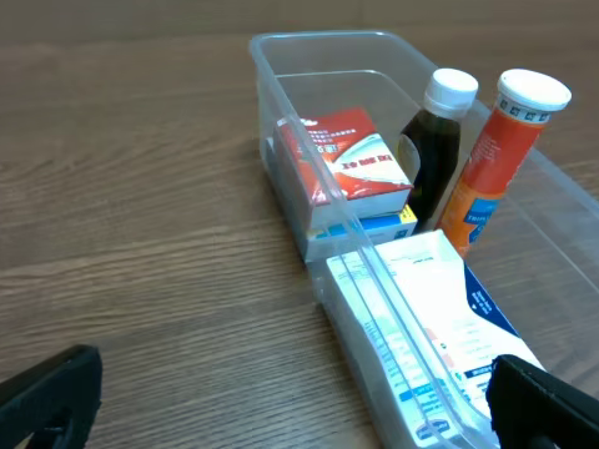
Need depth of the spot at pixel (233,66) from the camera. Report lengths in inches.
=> Somewhere near 19.5 inches.
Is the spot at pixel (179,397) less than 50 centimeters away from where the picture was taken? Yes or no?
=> yes
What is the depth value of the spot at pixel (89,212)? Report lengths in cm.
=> Close to 30.5 centimeters.
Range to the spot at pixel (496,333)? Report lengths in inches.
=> Estimated at 8.4 inches.
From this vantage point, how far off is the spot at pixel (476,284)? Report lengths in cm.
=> Around 23.6 centimeters.
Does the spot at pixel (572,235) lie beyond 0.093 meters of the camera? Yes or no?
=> yes
